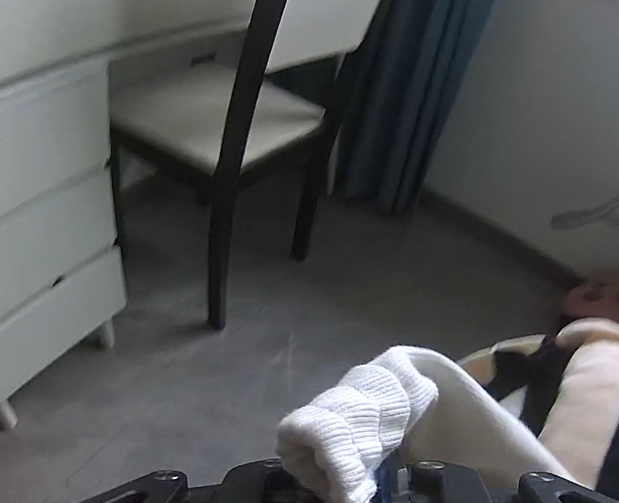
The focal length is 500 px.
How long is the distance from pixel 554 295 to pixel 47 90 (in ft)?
4.702

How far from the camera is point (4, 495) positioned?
748 mm

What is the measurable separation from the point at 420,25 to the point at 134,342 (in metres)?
1.078

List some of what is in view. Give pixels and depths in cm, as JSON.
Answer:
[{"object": "black-and-white chair", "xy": [268, 110], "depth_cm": 108.8}, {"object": "white dresser", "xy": [13, 191], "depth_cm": 63.1}]

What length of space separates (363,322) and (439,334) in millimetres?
198

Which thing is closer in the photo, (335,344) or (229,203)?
(229,203)

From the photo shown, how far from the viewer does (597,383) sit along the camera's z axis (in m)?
0.294

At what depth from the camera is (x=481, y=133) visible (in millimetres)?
1415

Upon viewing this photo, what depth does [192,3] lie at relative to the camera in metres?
0.717

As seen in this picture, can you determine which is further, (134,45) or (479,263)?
(479,263)

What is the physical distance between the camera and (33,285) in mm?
762

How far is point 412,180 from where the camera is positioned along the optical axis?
1.506 m

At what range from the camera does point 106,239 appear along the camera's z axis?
873 mm

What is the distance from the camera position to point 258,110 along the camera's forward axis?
1.076 metres

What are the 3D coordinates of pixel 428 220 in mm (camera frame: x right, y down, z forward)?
(383, -103, 1605)

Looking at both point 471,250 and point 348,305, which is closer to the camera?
point 348,305

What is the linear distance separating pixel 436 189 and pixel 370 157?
0.821ft

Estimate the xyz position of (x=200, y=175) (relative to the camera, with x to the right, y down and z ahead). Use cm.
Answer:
(-19.8, -14.2, 90.5)
